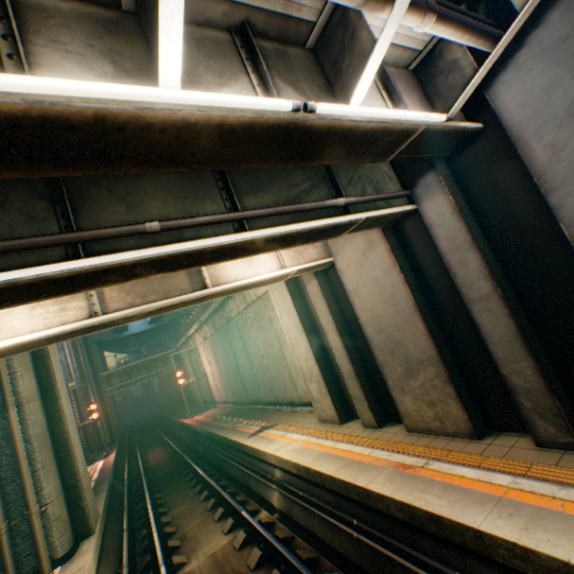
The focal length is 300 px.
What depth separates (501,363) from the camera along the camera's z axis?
4.69 meters

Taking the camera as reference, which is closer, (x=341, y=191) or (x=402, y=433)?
(x=341, y=191)

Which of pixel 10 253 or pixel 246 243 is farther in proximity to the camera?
pixel 246 243

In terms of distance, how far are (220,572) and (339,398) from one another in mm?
4772

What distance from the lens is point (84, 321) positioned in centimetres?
461

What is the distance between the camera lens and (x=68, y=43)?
209 centimetres

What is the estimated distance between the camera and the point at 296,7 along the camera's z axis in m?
2.89

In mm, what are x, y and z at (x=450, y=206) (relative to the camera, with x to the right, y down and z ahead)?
(2549, -1254, 4750)

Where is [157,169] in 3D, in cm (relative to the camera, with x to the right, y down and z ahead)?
(-113, -102, 261)

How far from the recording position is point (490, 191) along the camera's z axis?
15.0 ft

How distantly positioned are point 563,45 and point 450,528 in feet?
19.2

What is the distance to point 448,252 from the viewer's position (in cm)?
495

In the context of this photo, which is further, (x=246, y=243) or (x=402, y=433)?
(x=402, y=433)

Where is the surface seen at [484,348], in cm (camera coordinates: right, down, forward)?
(337, 105, 522)

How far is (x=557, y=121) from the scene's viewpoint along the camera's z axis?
11.6 ft

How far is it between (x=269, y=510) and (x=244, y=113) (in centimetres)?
978

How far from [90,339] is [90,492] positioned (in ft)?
75.1

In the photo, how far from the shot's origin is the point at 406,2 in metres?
2.46

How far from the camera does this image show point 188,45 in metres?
2.58

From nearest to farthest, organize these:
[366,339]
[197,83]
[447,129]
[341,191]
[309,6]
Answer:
[197,83] < [309,6] < [447,129] < [341,191] < [366,339]

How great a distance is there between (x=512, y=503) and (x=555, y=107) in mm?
4729

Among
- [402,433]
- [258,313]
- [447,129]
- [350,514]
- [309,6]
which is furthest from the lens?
[258,313]

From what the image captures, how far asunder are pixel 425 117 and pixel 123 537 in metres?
13.5
